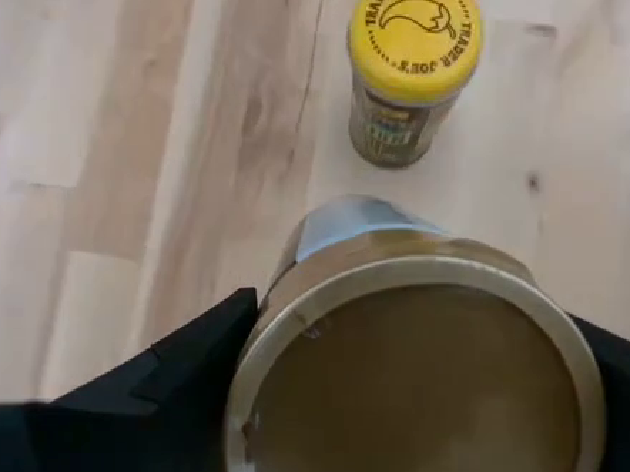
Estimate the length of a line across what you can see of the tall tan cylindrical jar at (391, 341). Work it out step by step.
Physical span ≈ 5.0 cm
Opposite edges: (247, 341), (585, 341)
Span in the image = 585 - 247 = 338 px
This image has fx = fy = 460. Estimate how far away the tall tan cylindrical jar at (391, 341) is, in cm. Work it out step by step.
Depth = focal length × physical span / span in the image = 460 × 5.0 / 338 = 6.8 cm
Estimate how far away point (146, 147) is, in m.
0.27
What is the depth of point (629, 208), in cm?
26.5
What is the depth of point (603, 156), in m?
0.27
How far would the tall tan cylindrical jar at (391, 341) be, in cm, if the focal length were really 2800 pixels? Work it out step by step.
Depth = focal length × physical span / span in the image = 2800 × 5.0 / 338 = 41.4 cm
